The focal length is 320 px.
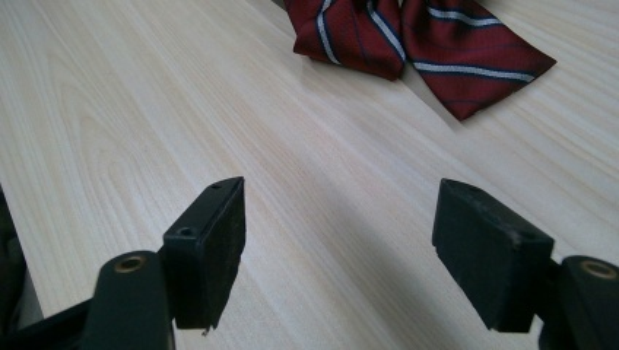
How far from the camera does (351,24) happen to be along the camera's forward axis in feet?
0.567

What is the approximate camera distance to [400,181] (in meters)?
0.166

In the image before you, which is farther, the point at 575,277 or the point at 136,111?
the point at 136,111

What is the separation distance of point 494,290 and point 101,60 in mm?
290

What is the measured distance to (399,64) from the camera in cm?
17.7

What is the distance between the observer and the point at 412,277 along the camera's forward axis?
148 millimetres

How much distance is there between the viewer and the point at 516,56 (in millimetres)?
168

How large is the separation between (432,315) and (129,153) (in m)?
0.199

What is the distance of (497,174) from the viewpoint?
15.8 cm

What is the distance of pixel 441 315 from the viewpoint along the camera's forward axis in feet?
0.459

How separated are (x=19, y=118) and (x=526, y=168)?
13.31 inches

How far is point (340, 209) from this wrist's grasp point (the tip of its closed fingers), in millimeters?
56

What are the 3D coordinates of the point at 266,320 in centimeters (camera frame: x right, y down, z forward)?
(-2.1, 7.0, 15.3)

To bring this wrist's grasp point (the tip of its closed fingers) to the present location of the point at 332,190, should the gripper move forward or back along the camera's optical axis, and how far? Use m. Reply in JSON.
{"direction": "forward", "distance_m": 0.059}

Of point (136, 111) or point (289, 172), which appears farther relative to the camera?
point (136, 111)

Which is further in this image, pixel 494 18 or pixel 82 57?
pixel 82 57

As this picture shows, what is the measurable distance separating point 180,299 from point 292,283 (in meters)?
0.094

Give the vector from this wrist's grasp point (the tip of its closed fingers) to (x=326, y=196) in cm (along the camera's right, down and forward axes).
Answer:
(0.0, 0.5, 5.8)

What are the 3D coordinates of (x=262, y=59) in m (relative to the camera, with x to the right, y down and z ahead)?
(-0.032, -0.078, 0.214)

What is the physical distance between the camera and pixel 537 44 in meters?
0.180

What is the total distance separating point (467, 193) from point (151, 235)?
0.546ft

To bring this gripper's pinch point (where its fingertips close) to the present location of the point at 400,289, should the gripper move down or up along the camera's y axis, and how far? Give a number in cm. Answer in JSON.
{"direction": "down", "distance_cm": 4.7}

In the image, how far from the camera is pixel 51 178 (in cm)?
21.0

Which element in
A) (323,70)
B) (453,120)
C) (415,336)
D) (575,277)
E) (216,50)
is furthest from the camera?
(216,50)

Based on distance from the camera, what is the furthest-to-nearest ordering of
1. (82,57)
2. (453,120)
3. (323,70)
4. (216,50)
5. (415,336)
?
1. (82,57)
2. (216,50)
3. (323,70)
4. (453,120)
5. (415,336)

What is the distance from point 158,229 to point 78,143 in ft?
0.319

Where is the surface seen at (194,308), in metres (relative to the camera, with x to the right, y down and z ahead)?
(-0.025, 0.030, 0.070)
